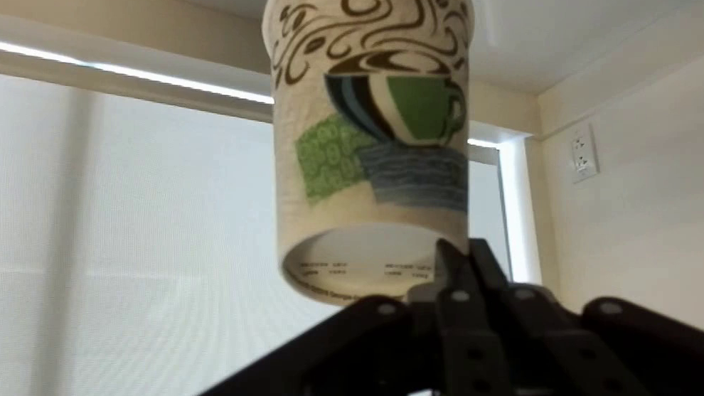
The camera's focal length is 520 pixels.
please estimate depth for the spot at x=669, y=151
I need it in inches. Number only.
34.9
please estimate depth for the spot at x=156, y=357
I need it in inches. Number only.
30.6
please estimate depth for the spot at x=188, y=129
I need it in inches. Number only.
35.5
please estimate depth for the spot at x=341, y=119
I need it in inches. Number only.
6.0
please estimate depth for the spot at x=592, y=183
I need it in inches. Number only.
40.5
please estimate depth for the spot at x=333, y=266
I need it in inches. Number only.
7.1
